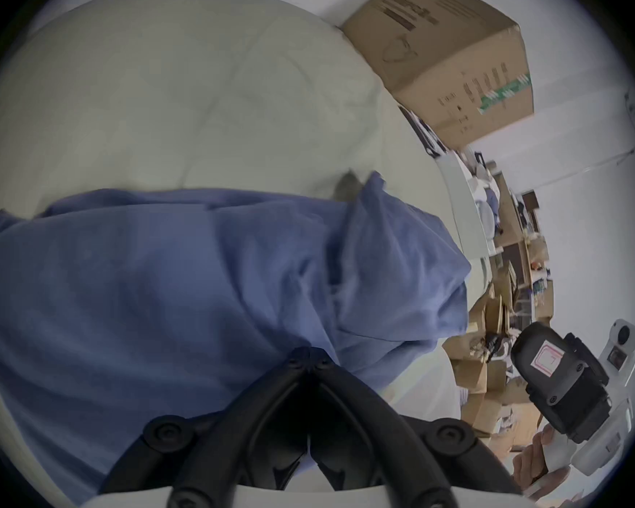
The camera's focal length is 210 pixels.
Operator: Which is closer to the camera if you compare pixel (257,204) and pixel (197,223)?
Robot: pixel (197,223)
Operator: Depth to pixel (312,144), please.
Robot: about 18.1 centimetres
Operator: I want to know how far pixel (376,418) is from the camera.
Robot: about 4.8 centimetres
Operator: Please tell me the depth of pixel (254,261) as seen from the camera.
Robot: about 10.5 centimetres
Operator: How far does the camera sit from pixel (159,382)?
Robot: about 6.7 centimetres
